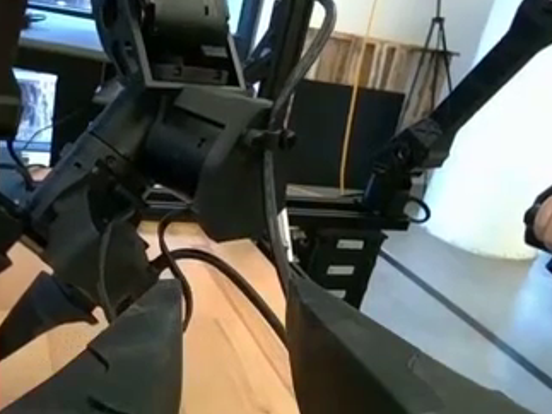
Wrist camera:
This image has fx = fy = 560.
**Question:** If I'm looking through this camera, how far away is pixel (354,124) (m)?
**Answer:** 3.73 meters

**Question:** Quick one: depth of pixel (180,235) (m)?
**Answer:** 0.71 meters

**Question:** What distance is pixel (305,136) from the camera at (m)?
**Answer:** 3.61 meters

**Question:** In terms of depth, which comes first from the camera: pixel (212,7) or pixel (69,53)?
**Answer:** pixel (212,7)

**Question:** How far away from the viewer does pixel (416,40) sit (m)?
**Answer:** 3.75 meters

